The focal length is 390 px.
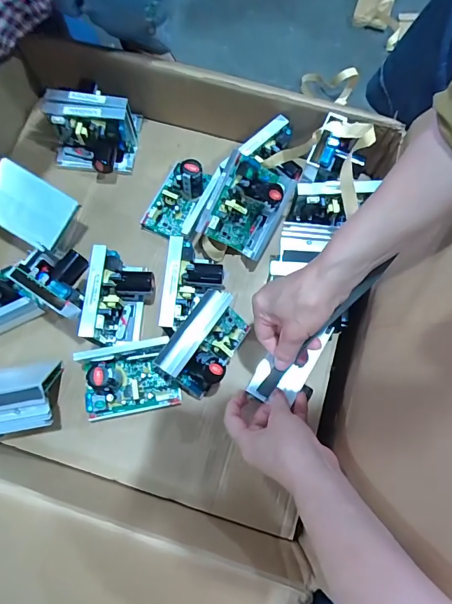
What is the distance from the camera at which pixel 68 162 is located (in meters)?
0.577

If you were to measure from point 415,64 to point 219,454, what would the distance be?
548 mm

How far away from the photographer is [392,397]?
13.36 inches

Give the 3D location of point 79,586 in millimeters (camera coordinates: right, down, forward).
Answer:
(-143, 278, 381)

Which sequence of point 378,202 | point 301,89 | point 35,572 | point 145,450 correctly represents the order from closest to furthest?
point 378,202, point 35,572, point 145,450, point 301,89

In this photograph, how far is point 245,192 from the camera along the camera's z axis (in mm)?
497

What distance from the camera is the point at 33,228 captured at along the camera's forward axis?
0.492m

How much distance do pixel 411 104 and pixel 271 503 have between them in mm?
521

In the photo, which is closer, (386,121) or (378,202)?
(378,202)

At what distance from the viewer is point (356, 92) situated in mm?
803

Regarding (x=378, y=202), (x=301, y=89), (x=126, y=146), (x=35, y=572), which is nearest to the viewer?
(x=378, y=202)

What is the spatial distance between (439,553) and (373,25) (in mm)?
995

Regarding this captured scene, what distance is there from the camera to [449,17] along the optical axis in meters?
0.425

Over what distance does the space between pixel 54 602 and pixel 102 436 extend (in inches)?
6.45

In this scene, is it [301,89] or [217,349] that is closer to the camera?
[217,349]

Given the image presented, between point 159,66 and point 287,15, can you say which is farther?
point 287,15

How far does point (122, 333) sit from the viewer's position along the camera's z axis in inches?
19.80

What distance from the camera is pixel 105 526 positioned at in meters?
0.366

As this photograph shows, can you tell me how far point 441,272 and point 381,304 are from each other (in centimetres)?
6.9

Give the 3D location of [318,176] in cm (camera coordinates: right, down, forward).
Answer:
(11.7, -15.7, 49.2)

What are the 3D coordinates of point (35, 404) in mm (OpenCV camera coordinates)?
(-212, 114, 435)

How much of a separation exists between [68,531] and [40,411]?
12.9cm

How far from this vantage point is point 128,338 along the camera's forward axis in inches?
19.93
